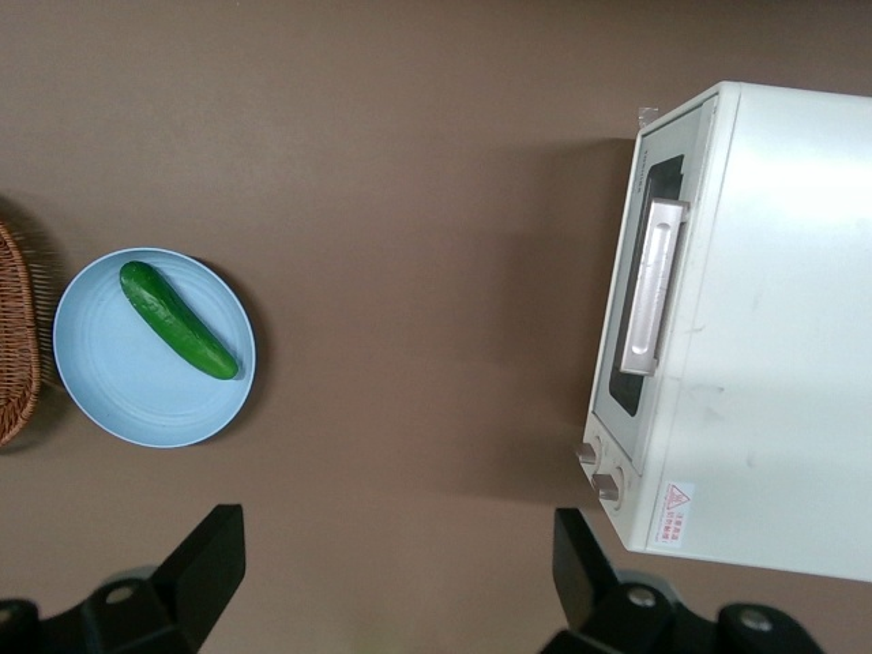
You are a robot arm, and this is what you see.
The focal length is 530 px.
What movement along the gripper's own three axes takes its tips to the red-and-white label at (672, 514), in cm? -> 18.8 right, then 12.3 down, then 23.9 forward
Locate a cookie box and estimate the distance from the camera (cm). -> Not in frame
